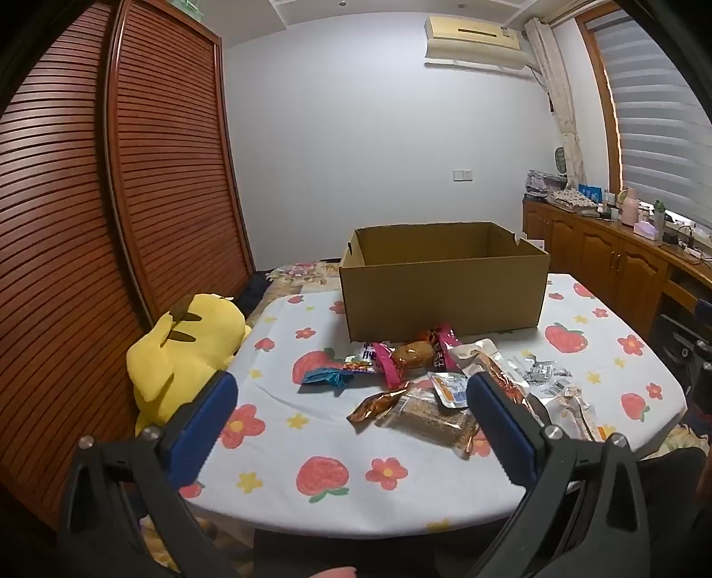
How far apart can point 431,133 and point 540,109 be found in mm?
1159

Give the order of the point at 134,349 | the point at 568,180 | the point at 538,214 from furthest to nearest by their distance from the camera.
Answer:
the point at 538,214, the point at 568,180, the point at 134,349

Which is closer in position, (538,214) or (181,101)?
(181,101)

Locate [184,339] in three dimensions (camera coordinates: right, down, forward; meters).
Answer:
(-0.422, 0.110, 0.583)

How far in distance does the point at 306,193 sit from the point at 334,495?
2159 mm

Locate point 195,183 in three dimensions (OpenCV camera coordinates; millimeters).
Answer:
(-592, -420, 843)

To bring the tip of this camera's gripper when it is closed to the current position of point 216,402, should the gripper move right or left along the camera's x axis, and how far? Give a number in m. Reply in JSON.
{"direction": "left", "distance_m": 0.049}

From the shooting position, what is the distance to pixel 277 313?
0.522 meters

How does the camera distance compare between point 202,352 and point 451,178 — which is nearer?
point 202,352

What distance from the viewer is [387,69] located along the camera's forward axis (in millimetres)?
1585

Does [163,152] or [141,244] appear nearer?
[141,244]

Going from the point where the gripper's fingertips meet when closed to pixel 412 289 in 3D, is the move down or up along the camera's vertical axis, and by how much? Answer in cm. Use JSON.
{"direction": "up", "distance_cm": 4.2}

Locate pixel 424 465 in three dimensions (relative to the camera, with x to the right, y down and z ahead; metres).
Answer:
(0.065, 0.157, 0.210)

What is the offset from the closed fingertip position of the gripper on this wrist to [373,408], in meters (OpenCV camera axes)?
(0.021, 0.084, 0.136)

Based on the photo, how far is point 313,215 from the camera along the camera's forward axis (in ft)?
7.072

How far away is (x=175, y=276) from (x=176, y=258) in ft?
0.199

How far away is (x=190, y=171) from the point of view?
31.64 inches

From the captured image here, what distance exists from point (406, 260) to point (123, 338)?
29.19 inches

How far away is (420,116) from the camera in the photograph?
1758 millimetres

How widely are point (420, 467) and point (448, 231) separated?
18.20 inches

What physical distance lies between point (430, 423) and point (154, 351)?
0.610 m

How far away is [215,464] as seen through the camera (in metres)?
0.219

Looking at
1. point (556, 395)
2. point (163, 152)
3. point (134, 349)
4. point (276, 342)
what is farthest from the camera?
point (163, 152)

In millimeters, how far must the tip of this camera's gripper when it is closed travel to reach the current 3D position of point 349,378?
213

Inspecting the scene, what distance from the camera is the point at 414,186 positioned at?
2.019m

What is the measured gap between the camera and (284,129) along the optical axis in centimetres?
183.6

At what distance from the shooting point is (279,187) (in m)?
2.053
